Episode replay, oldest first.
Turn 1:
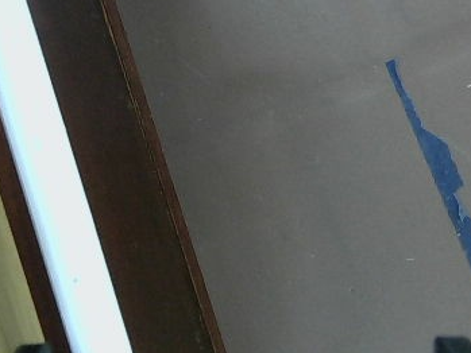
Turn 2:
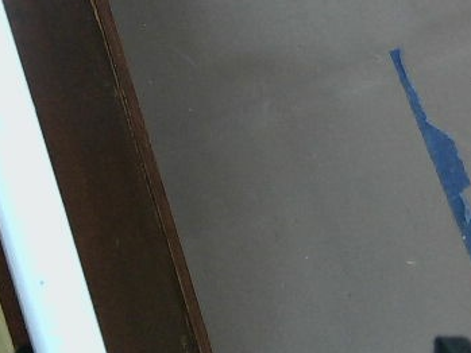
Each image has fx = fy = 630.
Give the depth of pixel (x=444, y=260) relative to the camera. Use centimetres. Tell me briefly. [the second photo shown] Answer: 25.6 centimetres or so.
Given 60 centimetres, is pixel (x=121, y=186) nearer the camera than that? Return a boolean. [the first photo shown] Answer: True
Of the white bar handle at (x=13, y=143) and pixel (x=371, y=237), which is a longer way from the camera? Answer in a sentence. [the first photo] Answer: Pixel (x=371, y=237) is more distant.
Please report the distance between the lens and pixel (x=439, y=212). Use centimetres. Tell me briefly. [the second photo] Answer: Approximately 25.3 centimetres.
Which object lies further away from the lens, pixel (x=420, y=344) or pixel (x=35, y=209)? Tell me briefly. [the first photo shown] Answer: Farther: pixel (x=420, y=344)
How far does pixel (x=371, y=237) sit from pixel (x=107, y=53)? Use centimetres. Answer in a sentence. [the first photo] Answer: The distance is about 14.2 centimetres.
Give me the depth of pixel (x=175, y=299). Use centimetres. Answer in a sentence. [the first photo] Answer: Its depth is about 27.7 centimetres.
